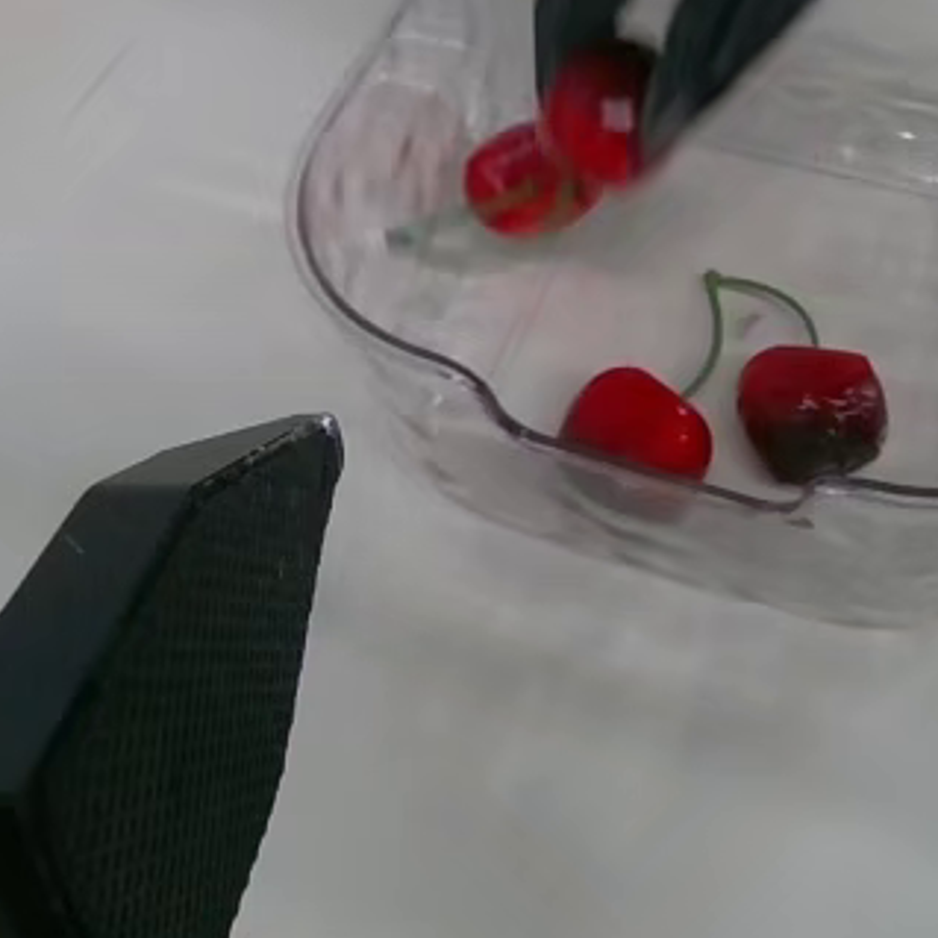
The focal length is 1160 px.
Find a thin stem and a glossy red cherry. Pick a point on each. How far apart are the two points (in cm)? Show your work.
Thin stem: at (715, 280), depth ≈ 27.9 cm
Glossy red cherry: at (813, 404), depth ≈ 23.6 cm
Offset in the image plane ≈ 3.3 cm
Depth offset = 27.9 − 23.6 = 4.3 cm
Straight-line distance = √(offset in the image plane² + depth offset²) = √(3.3² + 4.3²) = 5.4 cm
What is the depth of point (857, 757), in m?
0.22
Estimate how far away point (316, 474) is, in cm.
9.5
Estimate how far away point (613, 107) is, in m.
0.21
